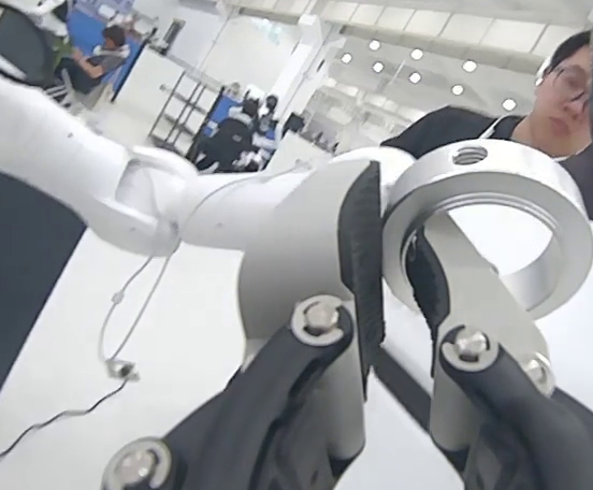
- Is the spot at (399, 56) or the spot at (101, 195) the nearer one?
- The spot at (101, 195) is closer.
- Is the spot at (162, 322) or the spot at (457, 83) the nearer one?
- The spot at (162, 322) is closer.
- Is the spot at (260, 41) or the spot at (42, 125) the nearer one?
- The spot at (42, 125) is closer.
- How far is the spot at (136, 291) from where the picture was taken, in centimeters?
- It's 294 cm away.
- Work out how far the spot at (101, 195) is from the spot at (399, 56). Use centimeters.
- roughly 791 cm
